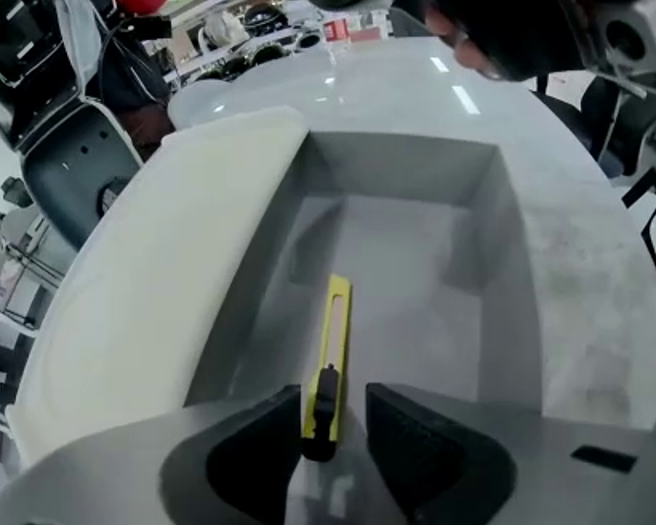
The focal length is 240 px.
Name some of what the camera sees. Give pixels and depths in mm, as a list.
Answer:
- yellow utility knife (335,340): 127 mm

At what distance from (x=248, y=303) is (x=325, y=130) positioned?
0.124 m

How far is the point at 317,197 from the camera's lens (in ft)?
0.651

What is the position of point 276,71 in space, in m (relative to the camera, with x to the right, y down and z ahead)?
(-0.147, -0.534, 0.571)

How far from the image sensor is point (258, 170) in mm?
134

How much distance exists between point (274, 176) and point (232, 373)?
4.31 inches

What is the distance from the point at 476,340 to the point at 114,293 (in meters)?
0.198

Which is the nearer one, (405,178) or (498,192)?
(498,192)

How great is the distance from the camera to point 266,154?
0.141 m

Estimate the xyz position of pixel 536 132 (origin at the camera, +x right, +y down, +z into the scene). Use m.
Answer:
(0.241, -0.155, 0.208)

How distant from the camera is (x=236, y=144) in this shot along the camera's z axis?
0.153 meters

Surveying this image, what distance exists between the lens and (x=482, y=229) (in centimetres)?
13.8

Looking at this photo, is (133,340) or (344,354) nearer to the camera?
(133,340)

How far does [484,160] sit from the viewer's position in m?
0.131

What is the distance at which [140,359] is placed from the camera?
8.3cm

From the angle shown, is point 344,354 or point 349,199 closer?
point 344,354

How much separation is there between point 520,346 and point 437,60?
569mm

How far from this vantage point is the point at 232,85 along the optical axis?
60.5cm
